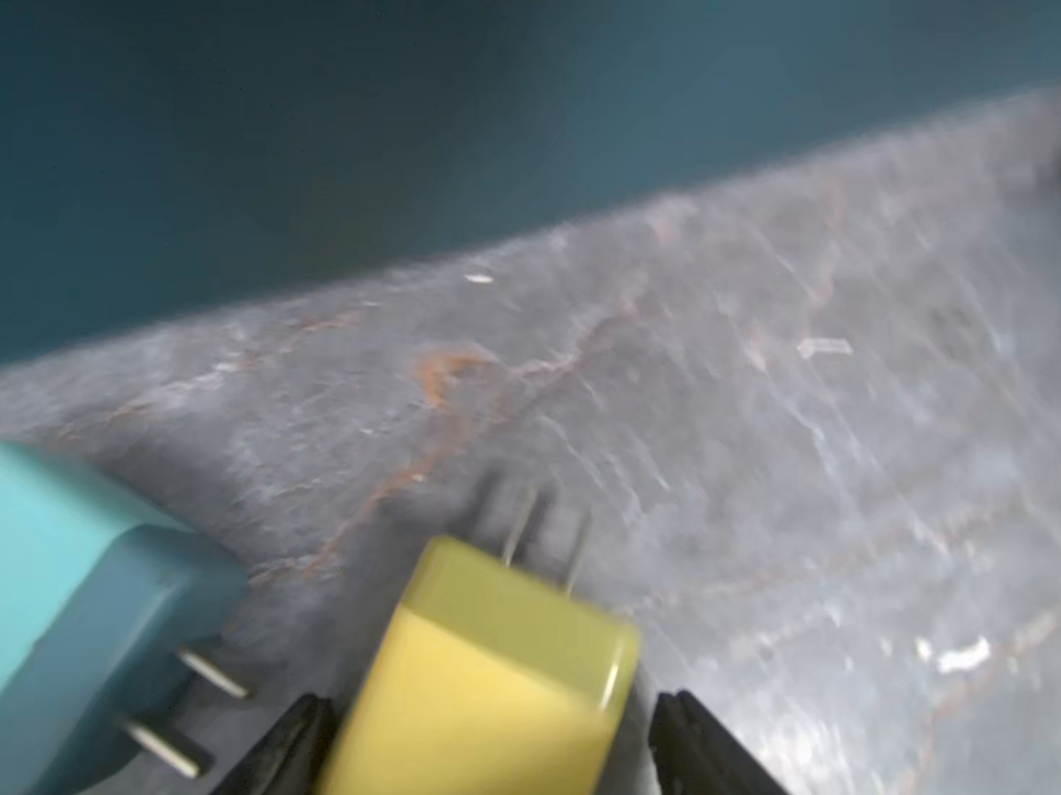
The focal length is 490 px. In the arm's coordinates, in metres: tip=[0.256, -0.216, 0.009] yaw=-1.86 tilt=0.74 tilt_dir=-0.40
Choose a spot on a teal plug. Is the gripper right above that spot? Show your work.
Teal plug: pixel (13, 634)
Spot straight below the gripper: (493, 713)
Offset right in the image ~ -0.077 m
Offset up in the image ~ 0.017 m
Image right, in the arm's axes = (cos(yaw), sin(yaw)) = (cos(-1.86), sin(-1.86)) = (-0.285, -0.958)
Image up, in the arm's axes = (-sin(yaw), cos(yaw)) = (0.958, -0.285)
Move = offset right * image right + offset up * image up = -0.077 * (-0.285, -0.958) + 0.017 * (0.958, -0.285) = (0.038, 0.069) m
Target = tip + move = (0.256, -0.216) + (0.038, 0.069) = (0.294, -0.147) m
Distance to move = sqrt(0.038**2 + 0.069**2) = 0.079 m
Lined up (within 0.02 m)? 0.079 >= 0.02, so no
